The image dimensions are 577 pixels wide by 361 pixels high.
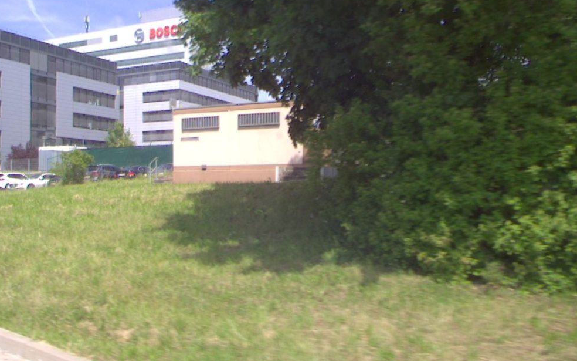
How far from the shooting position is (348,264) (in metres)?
7.57

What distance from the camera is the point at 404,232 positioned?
692cm

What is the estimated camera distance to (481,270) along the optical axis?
22.0 feet

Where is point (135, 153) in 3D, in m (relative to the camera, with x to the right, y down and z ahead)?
(-15.42, -2.59, 56.62)

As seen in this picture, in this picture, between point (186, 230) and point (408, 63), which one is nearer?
point (408, 63)

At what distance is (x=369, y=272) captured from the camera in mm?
6912

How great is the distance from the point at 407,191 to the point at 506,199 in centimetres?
107

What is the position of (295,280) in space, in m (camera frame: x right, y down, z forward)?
(0.07, 1.12, 6.73)

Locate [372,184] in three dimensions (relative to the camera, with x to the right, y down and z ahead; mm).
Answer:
(1150, 56, 8167)

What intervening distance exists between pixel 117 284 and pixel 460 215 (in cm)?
400

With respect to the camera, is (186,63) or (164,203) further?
(164,203)

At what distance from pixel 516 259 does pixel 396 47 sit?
2735 mm

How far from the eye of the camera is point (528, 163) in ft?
20.7

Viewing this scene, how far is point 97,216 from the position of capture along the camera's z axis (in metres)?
12.9

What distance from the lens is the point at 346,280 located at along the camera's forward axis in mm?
6682

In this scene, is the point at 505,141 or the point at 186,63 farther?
the point at 186,63

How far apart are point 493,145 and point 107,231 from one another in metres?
6.90

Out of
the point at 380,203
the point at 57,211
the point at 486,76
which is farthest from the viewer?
the point at 57,211

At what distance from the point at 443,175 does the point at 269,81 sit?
7.10 m

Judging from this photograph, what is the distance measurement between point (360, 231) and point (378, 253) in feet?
1.72

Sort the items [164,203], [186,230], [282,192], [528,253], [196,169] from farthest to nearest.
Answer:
[196,169], [282,192], [164,203], [186,230], [528,253]

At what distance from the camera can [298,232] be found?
10050 millimetres

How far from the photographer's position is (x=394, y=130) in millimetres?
7731
